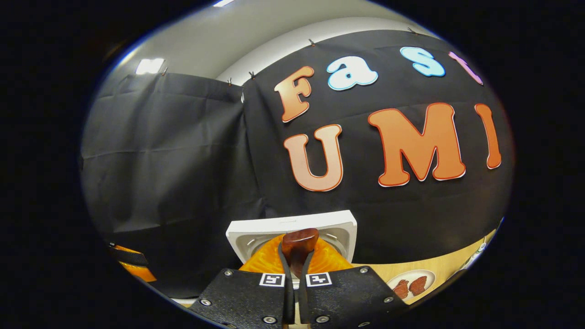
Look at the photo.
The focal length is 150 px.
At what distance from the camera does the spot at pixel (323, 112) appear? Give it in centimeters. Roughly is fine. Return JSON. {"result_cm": 59}
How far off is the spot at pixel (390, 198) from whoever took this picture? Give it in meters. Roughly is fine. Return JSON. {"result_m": 0.45}
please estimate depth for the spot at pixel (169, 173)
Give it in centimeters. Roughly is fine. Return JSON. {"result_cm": 50}
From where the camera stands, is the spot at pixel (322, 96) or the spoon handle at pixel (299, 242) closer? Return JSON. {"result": "spoon handle at pixel (299, 242)"}
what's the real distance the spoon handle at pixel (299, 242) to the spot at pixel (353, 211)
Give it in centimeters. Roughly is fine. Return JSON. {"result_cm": 54}
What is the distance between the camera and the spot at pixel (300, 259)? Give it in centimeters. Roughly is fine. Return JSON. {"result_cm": 9}
